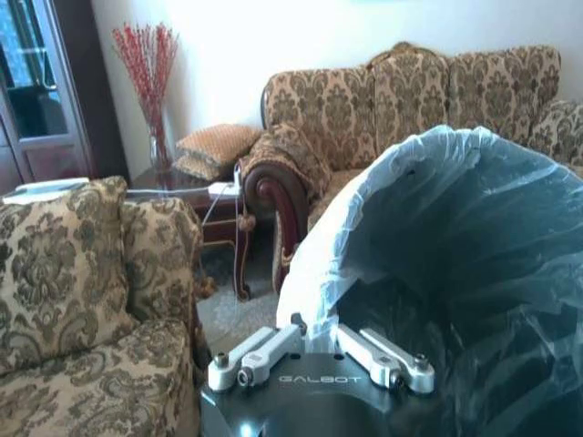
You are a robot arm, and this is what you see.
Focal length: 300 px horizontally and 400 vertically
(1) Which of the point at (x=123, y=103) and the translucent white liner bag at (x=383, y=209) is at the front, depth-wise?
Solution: the translucent white liner bag at (x=383, y=209)
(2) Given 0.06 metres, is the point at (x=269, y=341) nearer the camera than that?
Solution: no
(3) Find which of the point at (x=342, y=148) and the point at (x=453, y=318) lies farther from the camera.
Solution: the point at (x=342, y=148)
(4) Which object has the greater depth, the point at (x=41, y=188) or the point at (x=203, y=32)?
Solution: the point at (x=203, y=32)
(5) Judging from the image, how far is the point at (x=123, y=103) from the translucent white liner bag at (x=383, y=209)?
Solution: 2.49 metres
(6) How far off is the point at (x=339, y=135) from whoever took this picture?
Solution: 2.00 metres
